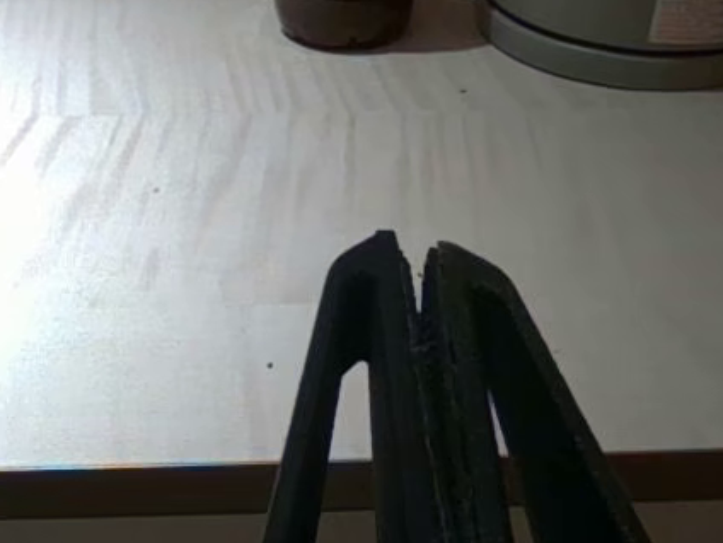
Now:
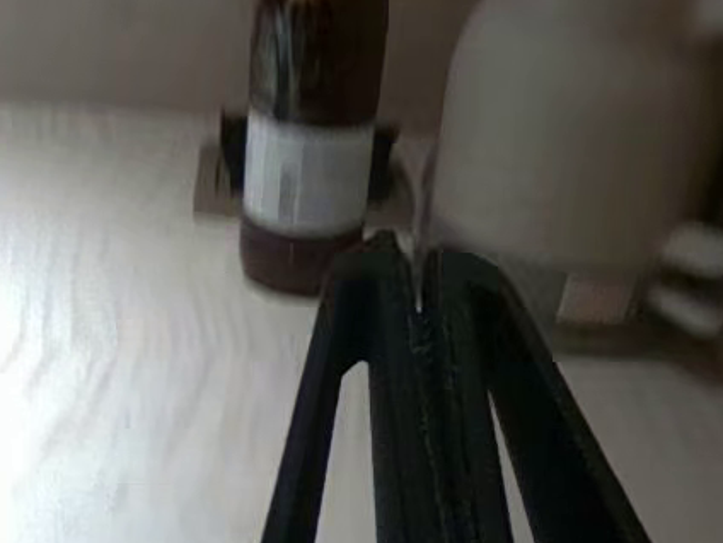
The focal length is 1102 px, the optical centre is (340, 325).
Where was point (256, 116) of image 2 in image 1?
out of view
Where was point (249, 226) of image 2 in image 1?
out of view
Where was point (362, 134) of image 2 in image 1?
out of view
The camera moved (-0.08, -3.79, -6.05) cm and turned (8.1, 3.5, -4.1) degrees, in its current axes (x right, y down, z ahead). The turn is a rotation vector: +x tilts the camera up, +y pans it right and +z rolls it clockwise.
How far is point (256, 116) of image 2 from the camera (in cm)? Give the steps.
In image 1: out of view, so can't triangulate
Estimated depth ≈ 52.9 cm
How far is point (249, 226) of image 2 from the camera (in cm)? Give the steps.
In image 1: out of view, so can't triangulate
Estimated depth ≈ 55.6 cm
